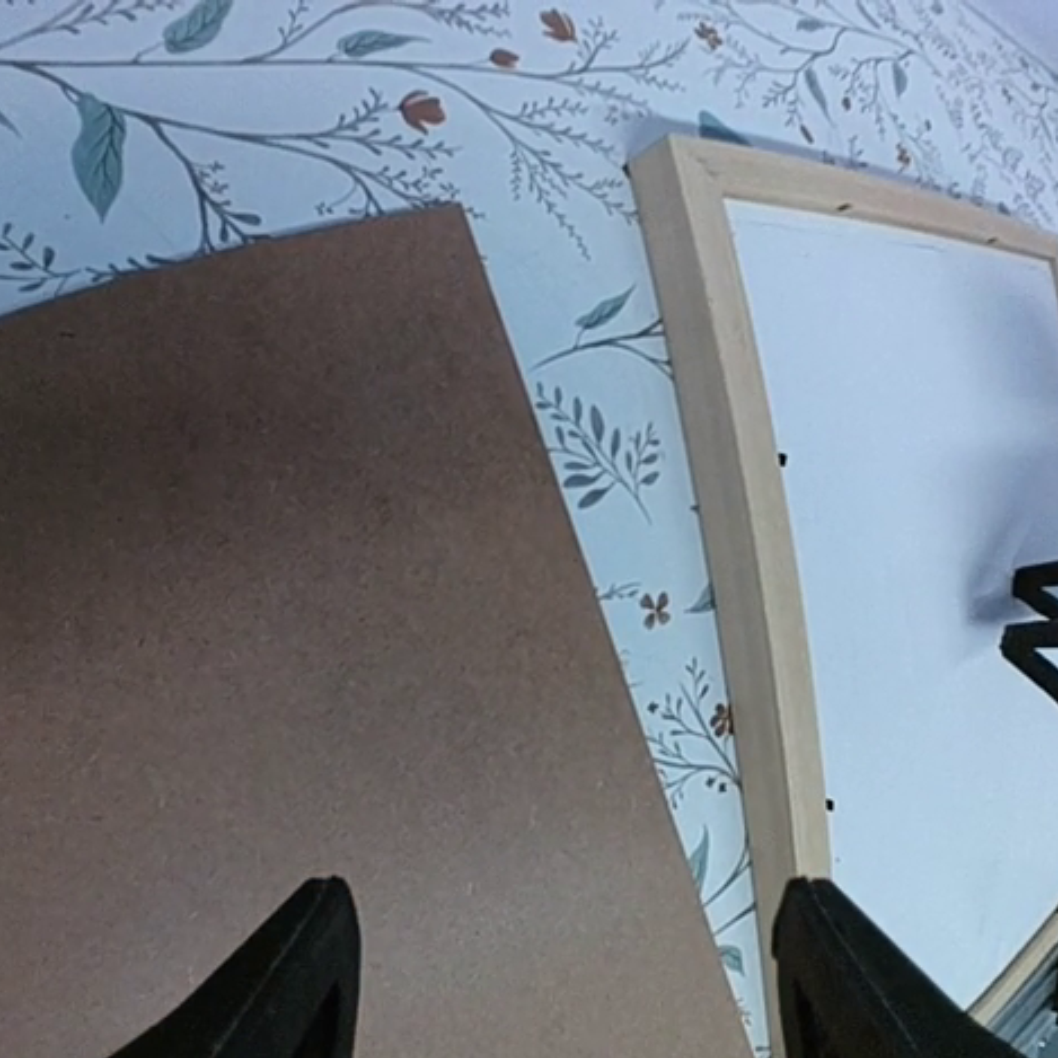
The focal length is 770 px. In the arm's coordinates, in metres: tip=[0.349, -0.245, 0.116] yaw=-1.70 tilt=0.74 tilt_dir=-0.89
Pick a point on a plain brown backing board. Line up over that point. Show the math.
Plain brown backing board: at (224, 619)
Going straight down, the gripper lands at: (339, 754)
Error right in the picture ~ -0.029 m
Error up in the picture ~ 0.036 m
Picture right, in the arm's axes = (cos(yaw), sin(yaw)) = (cos(-1.70), sin(-1.70)) = (-0.129, -0.992)
Picture up, in the arm's axes = (-sin(yaw), cos(yaw)) = (0.992, -0.129)
Move = error right * picture right + error up * picture up = -0.029 * (-0.129, -0.992) + 0.036 * (0.992, -0.129) = (0.039, 0.024) m
Target = tip + move = (0.349, -0.245) + (0.039, 0.024) = (0.388, -0.221) m
Length of the move = sqrt(0.039**2 + 0.024**2) = 0.046 m
Lined up to begin with (within 0.02 m)? 0.046 >= 0.02, so no
